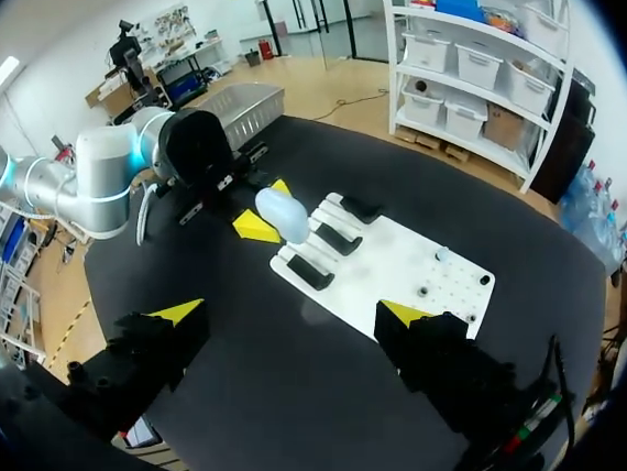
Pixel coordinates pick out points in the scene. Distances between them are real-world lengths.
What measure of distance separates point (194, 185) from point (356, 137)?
36.0 cm

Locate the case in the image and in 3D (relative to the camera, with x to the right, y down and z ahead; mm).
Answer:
(282, 215), at (-25, -16, 183)

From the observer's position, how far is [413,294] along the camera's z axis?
0.271 meters

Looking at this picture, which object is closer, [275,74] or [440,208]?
[440,208]

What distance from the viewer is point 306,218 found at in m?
0.190

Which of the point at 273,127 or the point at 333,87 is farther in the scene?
the point at 333,87

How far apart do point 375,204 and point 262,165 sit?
9.58 inches

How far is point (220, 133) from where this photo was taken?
0.220m

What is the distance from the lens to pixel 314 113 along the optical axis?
6.383 ft

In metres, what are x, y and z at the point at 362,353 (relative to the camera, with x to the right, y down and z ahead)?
(0.060, 0.142, 0.250)

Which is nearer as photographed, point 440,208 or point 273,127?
point 440,208

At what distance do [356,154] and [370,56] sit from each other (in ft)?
11.247

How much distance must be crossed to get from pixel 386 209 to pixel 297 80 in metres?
2.862

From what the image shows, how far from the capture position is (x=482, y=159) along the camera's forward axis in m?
1.354

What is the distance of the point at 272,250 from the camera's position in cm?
34.4

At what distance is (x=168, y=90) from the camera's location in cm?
250.0

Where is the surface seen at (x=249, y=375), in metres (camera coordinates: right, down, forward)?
(-0.079, 0.181, 0.251)

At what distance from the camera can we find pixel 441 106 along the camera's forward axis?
125.4 cm
